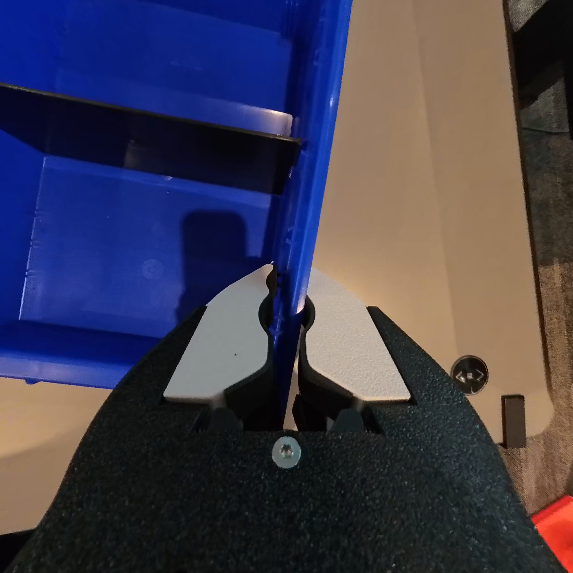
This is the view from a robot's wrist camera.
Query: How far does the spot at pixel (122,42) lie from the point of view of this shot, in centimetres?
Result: Around 18.4cm.
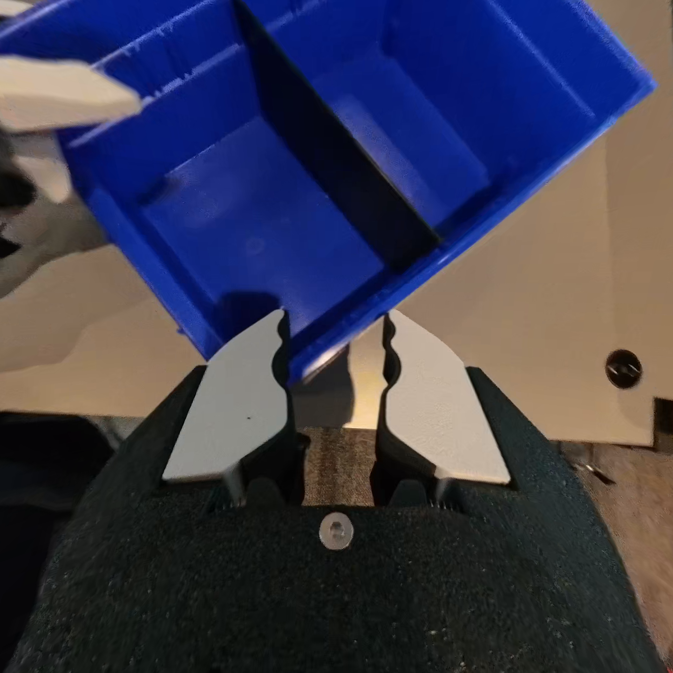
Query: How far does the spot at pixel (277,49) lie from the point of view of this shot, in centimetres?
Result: Around 16.7cm.
